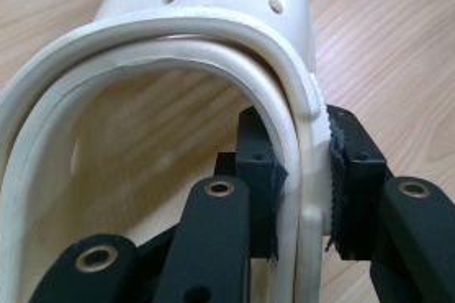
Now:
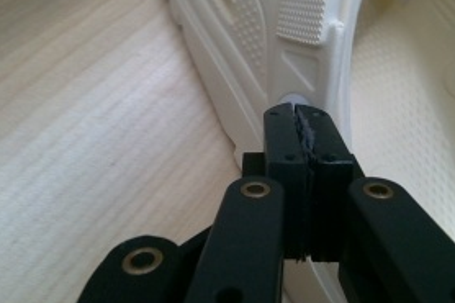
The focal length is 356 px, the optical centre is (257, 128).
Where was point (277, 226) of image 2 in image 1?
on the gripper
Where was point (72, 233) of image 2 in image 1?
hidden
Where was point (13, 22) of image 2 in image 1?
hidden
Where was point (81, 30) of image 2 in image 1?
hidden
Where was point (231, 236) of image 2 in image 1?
on the gripper
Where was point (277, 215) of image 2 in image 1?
on the gripper
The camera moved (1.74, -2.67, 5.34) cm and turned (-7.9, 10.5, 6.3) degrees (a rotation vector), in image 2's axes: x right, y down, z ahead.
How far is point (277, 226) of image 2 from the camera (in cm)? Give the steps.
Match in image 1: it moves with the camera, so can't triangulate
Depth ~ 6.3 cm
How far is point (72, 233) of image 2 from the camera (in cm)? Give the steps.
Match in image 1: hidden, so can't triangulate
Depth ~ 12.7 cm
